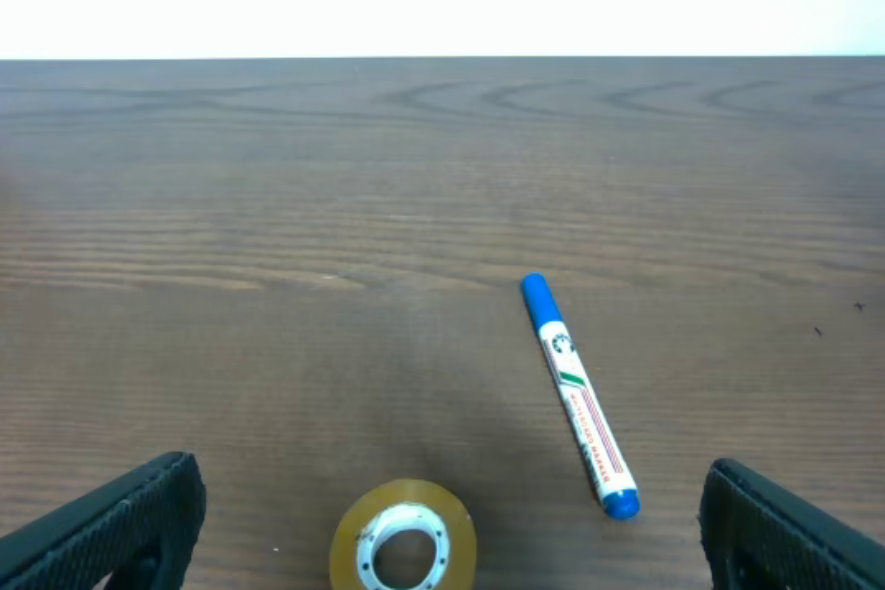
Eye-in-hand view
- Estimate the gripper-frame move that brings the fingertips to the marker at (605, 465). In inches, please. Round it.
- In gripper coordinates, the offset from the fingertips to the marker at (605, 465) is 3 in to the right, 4 in down and 4 in forward.
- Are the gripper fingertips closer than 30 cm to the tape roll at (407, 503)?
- Yes.
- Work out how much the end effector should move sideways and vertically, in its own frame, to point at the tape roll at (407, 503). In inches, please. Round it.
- It's 1 in to the left and 4 in down in the gripper's frame.
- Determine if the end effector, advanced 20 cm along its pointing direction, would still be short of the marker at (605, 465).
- No.
